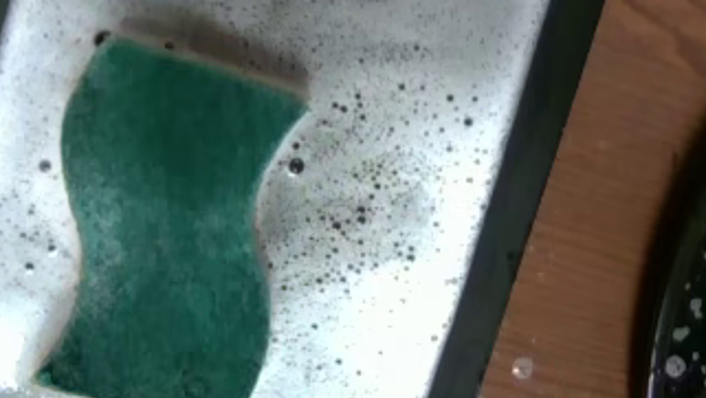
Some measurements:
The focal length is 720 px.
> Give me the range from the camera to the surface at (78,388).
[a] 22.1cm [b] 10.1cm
a
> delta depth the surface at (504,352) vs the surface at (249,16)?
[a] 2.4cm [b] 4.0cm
b
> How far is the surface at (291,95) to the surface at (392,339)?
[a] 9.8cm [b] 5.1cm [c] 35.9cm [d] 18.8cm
a
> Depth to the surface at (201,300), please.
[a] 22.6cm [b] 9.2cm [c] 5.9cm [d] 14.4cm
a
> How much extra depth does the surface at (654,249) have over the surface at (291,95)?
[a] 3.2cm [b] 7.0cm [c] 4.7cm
b
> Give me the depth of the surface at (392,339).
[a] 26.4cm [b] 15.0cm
a
